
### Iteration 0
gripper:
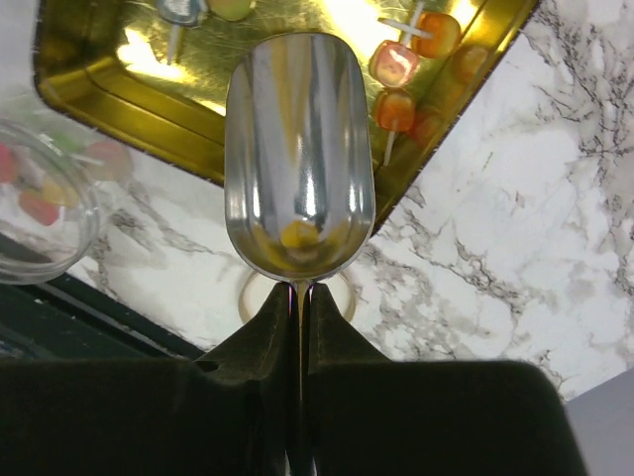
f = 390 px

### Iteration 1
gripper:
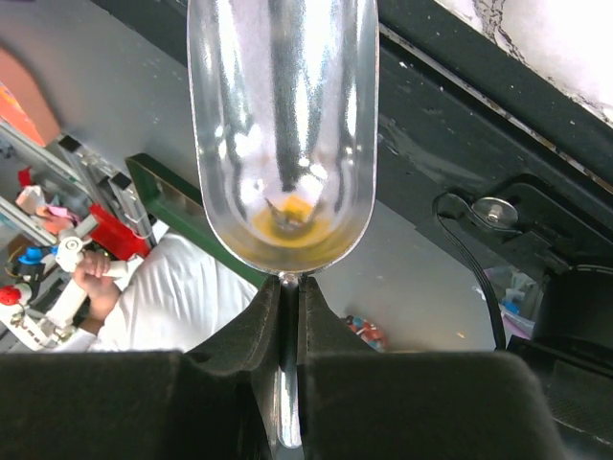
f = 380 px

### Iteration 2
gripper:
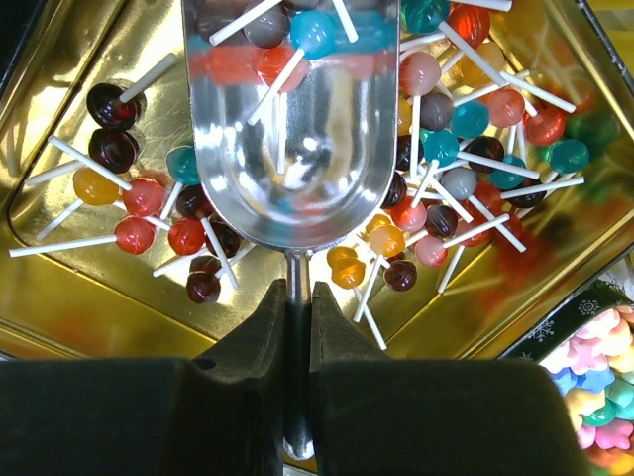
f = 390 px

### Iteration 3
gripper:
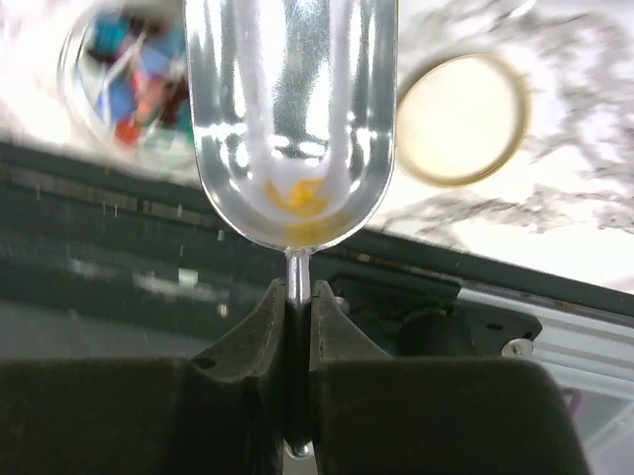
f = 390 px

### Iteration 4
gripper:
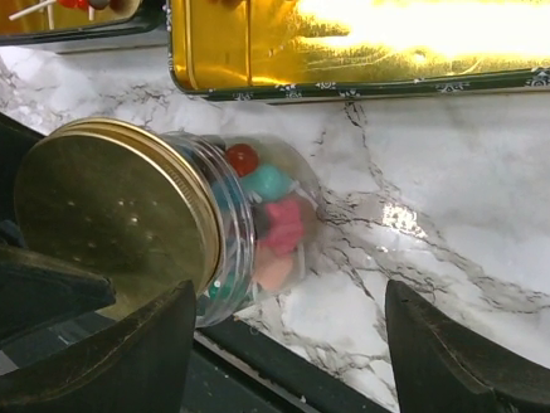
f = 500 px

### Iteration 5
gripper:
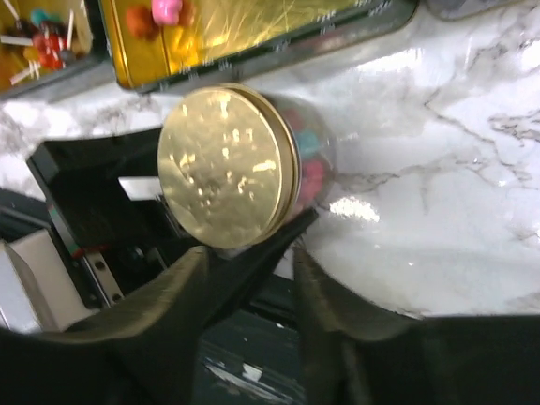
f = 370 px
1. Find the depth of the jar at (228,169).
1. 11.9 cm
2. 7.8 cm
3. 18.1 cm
3
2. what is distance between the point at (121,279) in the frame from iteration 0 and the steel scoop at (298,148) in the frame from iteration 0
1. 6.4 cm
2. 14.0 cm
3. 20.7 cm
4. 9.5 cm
3
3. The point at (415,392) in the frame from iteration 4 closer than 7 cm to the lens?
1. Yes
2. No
2
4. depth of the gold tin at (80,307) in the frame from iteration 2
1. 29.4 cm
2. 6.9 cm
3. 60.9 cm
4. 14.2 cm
4
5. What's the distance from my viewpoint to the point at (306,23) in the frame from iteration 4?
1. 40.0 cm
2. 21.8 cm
2
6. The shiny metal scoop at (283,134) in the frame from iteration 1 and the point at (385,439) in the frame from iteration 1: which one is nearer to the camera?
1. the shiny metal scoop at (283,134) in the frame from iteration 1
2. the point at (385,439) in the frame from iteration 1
2
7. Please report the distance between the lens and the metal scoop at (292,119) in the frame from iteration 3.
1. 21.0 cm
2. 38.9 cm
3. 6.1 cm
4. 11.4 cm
4
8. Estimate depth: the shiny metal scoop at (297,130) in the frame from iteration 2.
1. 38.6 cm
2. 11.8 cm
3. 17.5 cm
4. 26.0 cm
2
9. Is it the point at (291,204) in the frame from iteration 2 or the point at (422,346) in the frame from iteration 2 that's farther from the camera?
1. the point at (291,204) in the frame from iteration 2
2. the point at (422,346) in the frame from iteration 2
2
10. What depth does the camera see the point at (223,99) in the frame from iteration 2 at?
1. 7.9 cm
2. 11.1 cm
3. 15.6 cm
2
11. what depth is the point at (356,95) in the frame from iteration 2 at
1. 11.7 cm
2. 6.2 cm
1
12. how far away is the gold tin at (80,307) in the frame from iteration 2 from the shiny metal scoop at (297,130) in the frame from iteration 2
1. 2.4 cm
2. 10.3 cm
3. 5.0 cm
2
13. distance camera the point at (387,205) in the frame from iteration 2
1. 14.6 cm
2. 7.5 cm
1
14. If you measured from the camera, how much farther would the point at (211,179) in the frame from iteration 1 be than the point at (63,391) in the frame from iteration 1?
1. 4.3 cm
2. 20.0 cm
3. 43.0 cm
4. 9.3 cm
4
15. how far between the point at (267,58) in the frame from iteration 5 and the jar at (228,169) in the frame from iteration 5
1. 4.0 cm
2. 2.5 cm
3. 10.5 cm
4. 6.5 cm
4
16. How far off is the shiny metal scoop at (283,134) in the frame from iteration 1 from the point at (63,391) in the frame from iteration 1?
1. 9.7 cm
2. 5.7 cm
1
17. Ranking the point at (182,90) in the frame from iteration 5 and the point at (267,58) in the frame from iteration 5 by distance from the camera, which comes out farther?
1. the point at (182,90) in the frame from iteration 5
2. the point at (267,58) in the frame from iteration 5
1
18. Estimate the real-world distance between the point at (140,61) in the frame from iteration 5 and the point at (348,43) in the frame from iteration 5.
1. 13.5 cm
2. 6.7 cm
1
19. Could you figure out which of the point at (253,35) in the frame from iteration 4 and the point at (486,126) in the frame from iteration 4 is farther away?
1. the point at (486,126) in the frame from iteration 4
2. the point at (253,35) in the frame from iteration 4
2
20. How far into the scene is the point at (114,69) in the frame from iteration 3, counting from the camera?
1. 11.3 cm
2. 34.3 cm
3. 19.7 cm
3
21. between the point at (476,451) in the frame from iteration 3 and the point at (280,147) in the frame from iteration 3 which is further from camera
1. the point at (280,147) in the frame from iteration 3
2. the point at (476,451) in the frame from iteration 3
1
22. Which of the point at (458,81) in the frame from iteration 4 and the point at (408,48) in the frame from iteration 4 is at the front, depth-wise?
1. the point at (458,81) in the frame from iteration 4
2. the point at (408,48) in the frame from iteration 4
1
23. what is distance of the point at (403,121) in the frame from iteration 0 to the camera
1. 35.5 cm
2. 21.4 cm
2
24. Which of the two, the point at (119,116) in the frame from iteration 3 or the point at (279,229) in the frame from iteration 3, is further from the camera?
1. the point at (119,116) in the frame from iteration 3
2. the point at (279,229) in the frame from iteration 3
1
